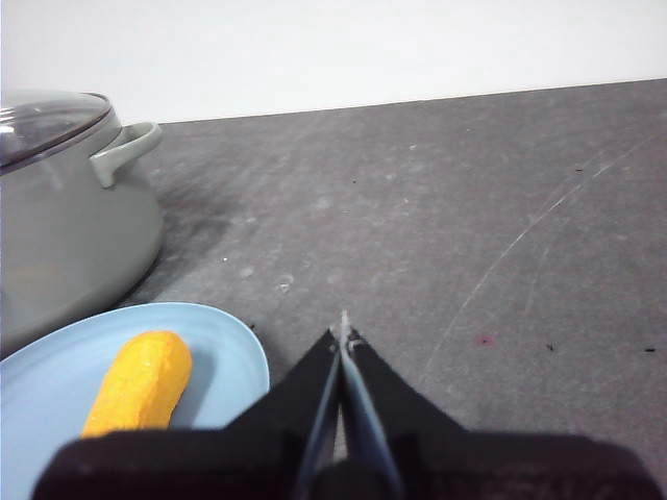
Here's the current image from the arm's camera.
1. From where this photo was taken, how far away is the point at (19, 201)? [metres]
0.294 m
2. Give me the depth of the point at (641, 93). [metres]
0.622 m
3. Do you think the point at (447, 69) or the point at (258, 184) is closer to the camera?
The point at (258, 184)
